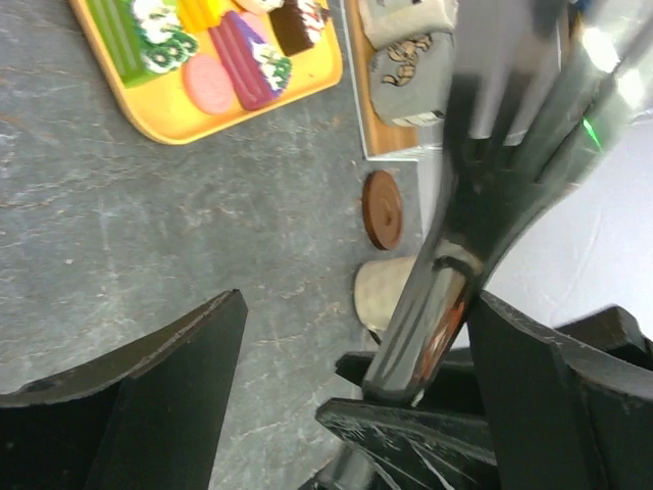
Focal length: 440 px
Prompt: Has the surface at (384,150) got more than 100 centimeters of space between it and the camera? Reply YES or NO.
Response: NO.

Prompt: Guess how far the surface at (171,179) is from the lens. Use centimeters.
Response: 31.5 centimeters.

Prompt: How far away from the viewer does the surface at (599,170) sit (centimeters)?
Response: 64.3 centimeters.

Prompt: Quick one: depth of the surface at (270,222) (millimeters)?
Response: 404 millimeters.

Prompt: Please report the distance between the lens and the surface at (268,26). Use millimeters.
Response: 420 millimeters.

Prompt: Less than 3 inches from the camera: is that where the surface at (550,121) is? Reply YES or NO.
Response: NO.

